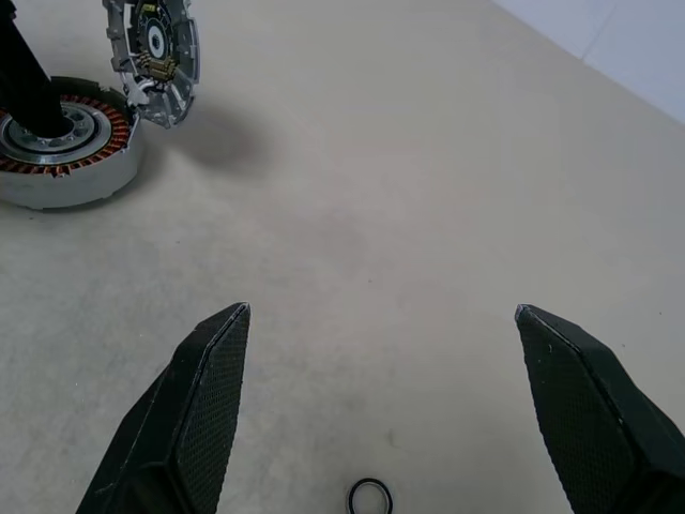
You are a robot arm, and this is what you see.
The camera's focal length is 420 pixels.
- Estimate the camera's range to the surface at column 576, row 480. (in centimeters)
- Around 7.6 cm.
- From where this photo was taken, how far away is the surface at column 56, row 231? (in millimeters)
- Looks like 215 mm.
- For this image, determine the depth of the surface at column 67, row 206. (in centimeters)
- The camera is 22.0 cm from the surface at column 67, row 206.
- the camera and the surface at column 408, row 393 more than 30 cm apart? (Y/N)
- N.
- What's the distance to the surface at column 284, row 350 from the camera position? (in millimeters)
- Depth: 198 mm.
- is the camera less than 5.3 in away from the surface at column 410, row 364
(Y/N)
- N.
